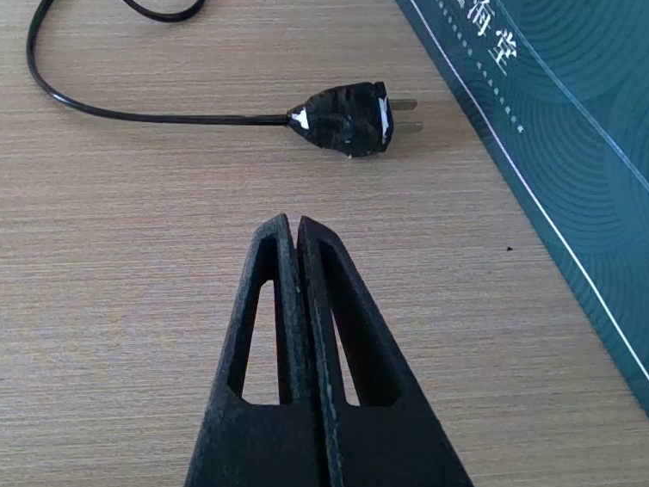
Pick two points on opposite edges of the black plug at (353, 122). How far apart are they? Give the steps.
Physical size ~ 3.3 cm
Opposite edges: (347, 85), (359, 156)
Size in pixels = sqrt((359 - 347)**2 + (156 - 85)**2) = 72 px
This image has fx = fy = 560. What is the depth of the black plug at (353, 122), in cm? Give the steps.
Depth = focal length * physical size / size in pixels = 560 * 3.3 / 72 = 25.7 cm
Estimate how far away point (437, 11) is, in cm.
28.5
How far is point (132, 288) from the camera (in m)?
0.236
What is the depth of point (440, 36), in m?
0.289
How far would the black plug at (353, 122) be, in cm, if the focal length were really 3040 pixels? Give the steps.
Depth = focal length * physical size / size in pixels = 3040 * 3.3 / 72 = 139.3 cm
